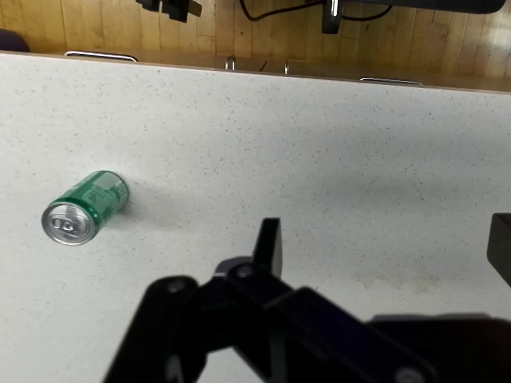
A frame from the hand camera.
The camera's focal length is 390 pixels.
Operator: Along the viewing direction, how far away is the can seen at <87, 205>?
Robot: approximately 43.9 cm
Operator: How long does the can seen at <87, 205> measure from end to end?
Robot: approximately 10.7 cm
